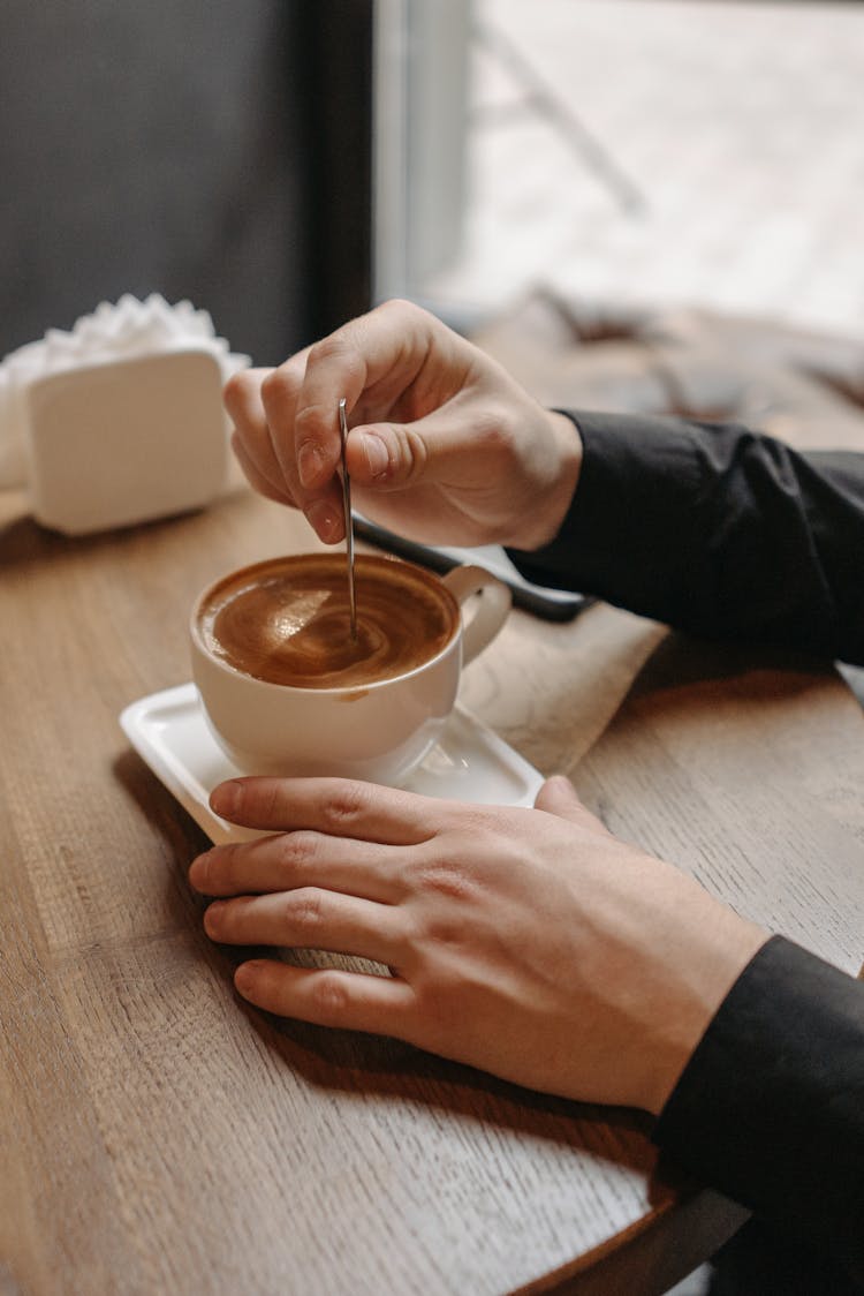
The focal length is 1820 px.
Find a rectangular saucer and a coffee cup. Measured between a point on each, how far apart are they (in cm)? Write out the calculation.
Rectangular saucer: pixel (205, 761), depth ≈ 68.3 cm
Coffee cup: pixel (333, 675), depth ≈ 64.8 cm
Offset across the image ≈ 6.0 cm
Depth offset = 68.3 − 64.8 = 3.5 cm
Straight-line distance = √(offset across the image² + depth offset²) = √(6.0² + 3.5²) = 6.9 cm
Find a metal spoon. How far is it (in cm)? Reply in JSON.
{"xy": [347, 513], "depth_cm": 66.7}
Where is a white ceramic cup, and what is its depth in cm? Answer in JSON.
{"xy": [346, 711], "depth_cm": 62.0}
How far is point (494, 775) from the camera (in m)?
0.68
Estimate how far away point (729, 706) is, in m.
0.74
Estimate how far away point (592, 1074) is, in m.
0.56
